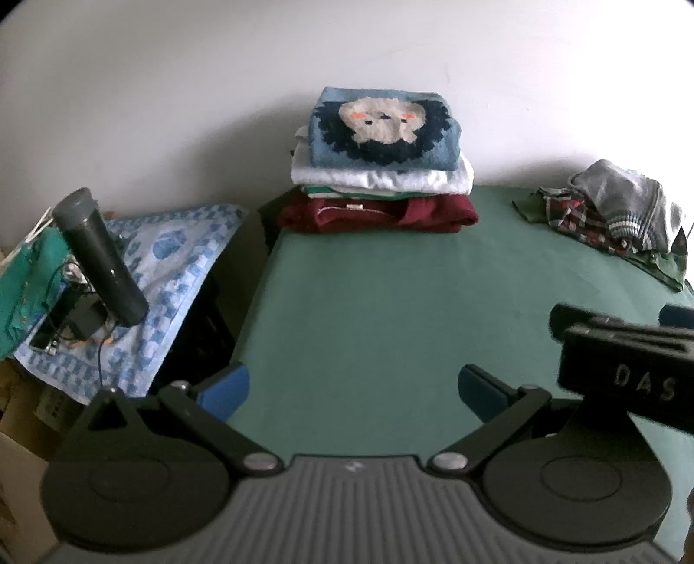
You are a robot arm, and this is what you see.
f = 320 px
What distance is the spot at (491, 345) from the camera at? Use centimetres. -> approximately 33cm
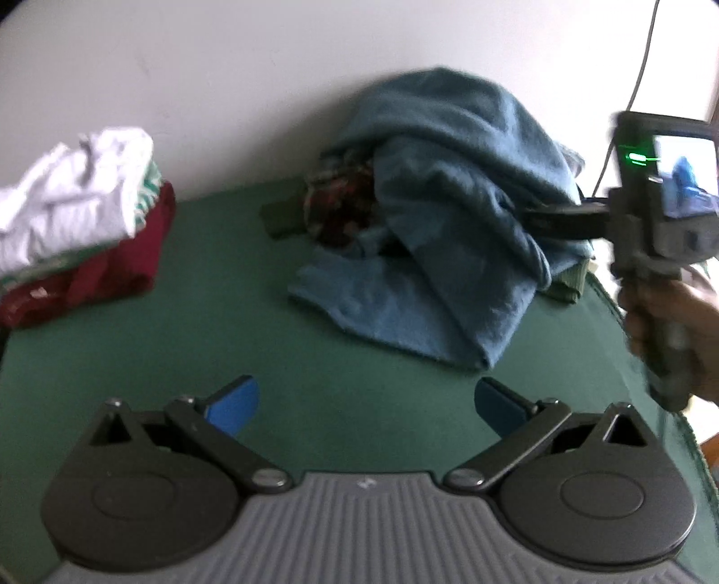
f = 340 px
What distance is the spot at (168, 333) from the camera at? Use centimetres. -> approximately 27cm
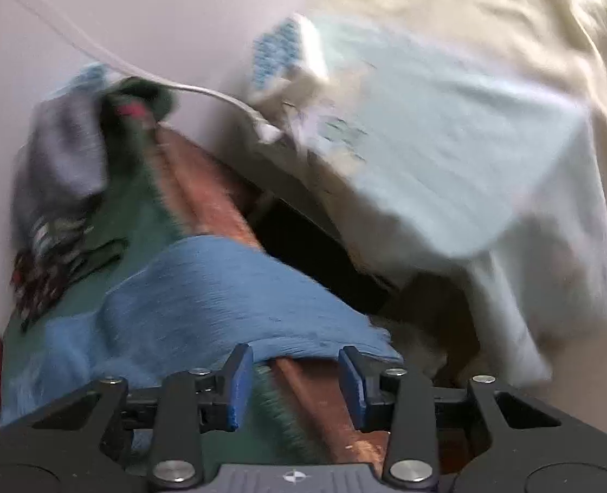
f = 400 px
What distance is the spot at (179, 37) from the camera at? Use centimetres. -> approximately 48cm
